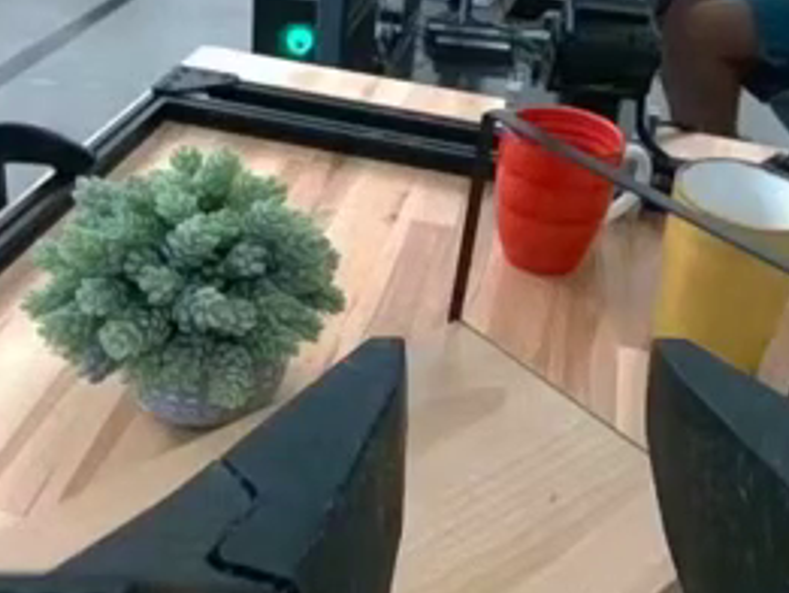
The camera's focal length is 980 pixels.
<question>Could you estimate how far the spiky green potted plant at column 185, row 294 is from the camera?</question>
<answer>Approximately 46.5 cm</answer>
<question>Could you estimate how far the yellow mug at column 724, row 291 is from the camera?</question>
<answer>Approximately 60.2 cm</answer>
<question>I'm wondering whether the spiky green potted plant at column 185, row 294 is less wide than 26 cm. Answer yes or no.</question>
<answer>Yes</answer>
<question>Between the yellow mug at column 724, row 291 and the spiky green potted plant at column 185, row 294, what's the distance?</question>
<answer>Approximately 32.4 cm</answer>
